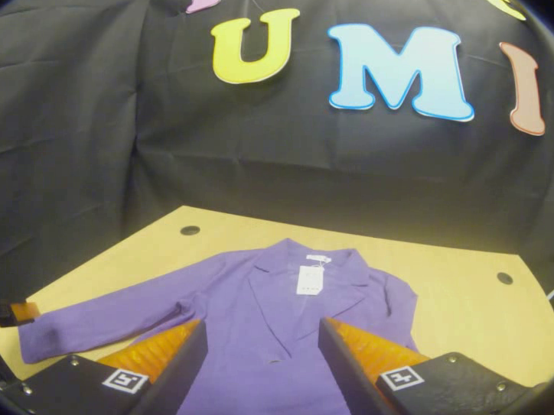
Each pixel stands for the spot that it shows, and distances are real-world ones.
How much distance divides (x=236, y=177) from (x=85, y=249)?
0.750 meters

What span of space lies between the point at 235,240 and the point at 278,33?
0.663m

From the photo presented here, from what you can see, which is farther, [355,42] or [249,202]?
[249,202]

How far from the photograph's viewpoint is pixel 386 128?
1.718 feet

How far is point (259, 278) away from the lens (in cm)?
41.9

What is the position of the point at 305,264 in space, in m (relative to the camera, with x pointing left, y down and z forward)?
(-0.056, 0.126, 0.463)

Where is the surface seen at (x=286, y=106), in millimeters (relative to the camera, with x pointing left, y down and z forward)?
(-28, -308, 613)

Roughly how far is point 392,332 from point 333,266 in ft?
0.654

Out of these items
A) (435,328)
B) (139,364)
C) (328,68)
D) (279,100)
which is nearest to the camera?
(139,364)

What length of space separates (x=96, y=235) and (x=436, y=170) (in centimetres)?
121.4

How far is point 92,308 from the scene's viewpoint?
28.2cm

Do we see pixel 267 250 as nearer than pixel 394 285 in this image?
No

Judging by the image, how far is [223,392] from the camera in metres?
0.189

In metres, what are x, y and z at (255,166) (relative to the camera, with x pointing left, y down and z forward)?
(0.060, -0.135, 0.696)

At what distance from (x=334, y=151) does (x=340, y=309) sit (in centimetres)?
42.4

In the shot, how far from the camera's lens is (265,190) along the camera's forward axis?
708 mm

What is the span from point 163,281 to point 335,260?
1.090ft

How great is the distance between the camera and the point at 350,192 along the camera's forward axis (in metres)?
0.608

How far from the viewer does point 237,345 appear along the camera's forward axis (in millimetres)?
263

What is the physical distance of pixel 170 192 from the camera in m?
0.840

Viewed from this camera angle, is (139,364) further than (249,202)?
No

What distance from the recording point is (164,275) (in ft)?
1.326

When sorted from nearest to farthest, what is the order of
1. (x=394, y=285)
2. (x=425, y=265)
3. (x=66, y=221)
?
(x=394, y=285), (x=425, y=265), (x=66, y=221)
